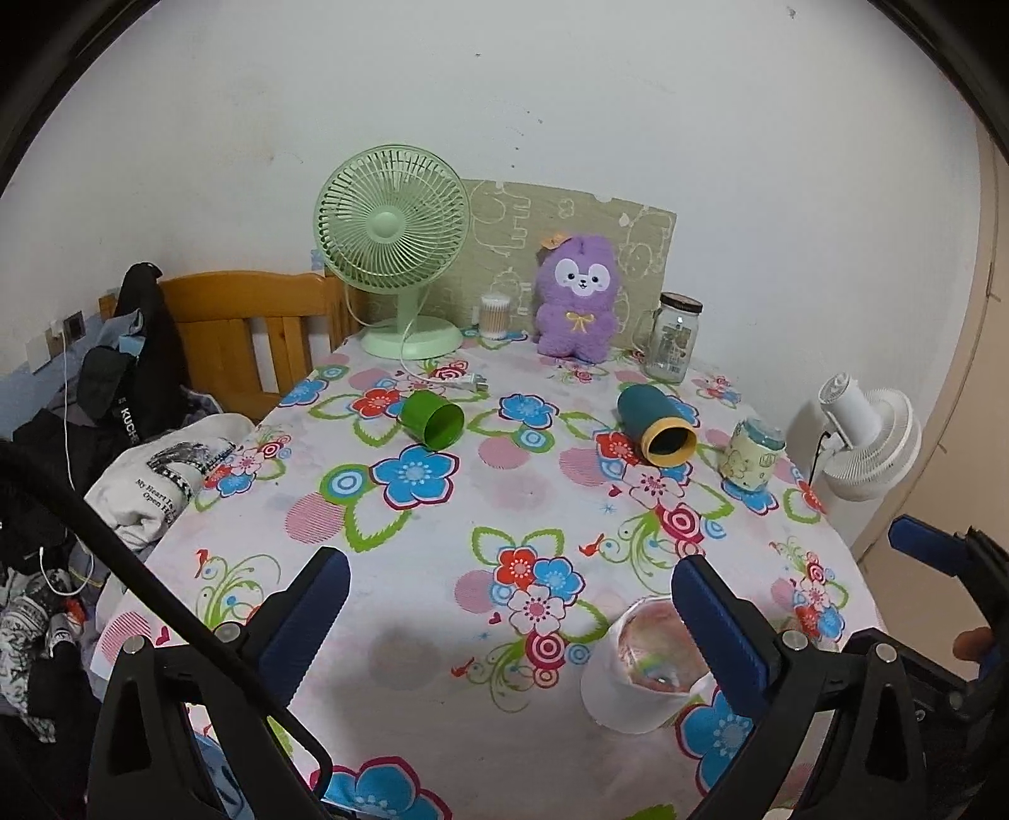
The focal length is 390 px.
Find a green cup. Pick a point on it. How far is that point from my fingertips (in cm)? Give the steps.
Where the fingertips would meet: pixel (507, 541), depth ~ 13.1 cm
Green cup: pixel (429, 411), depth ~ 37.7 cm
Forward = object depth - fingertip depth = 37.7 - 13.1 = 24.6 cm
Right of the fingertips ~ -7.8 cm
Down from the fingertips ~ -6.3 cm
Straight-line distance = sqrt(forward**2 + right**2 + down**2) = sqrt(24.6**2 + (-7.8)**2 + (-6.3)**2) = 26.6 cm
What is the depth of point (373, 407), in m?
0.460
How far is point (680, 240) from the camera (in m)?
0.602
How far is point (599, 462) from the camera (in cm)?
41.1
